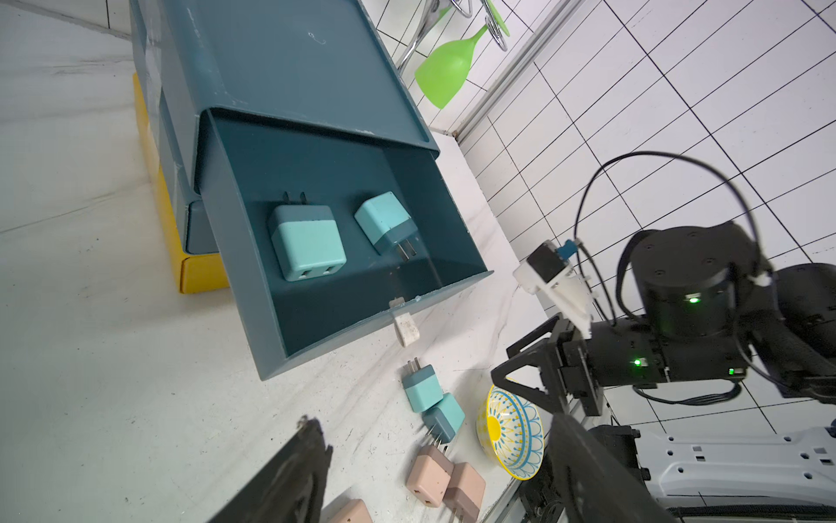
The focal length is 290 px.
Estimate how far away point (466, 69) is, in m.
0.553
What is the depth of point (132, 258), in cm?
27.8
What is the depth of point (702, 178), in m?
0.558
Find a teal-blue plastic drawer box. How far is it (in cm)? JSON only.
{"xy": [283, 110], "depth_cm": 17.5}
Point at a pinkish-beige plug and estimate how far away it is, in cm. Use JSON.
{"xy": [428, 480], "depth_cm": 33.6}
